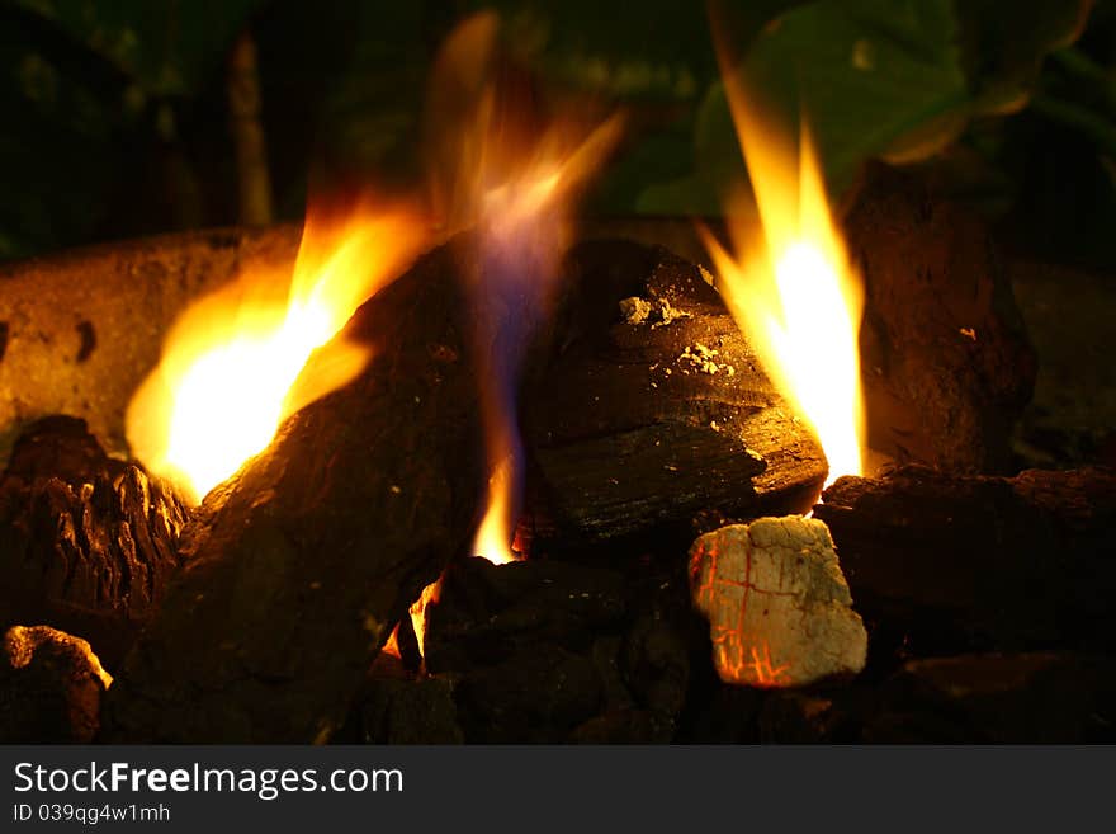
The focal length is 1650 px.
Tell me the width of the dark wood log at (321,540) in the real world. Measure in cm. Number only. Answer: 5.8
What would you say the width of the white ash chunk at (776,603) is? Measure in cm. Number only. Answer: 4.3
Estimate, in the real 3D scene, the distance from the white ash chunk at (776,603) to the dark wood log at (321,540). Measure in cm. Number only. Answer: 12.4
